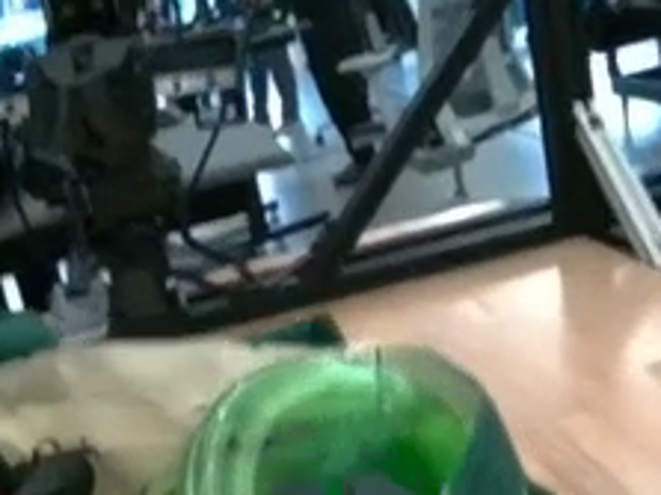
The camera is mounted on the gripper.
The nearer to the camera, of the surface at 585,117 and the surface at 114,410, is the surface at 114,410.
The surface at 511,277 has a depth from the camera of 74cm.
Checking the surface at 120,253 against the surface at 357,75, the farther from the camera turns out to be the surface at 357,75.
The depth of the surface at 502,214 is 84cm.
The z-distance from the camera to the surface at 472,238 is 80cm.
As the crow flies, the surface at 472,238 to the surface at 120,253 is 29cm.
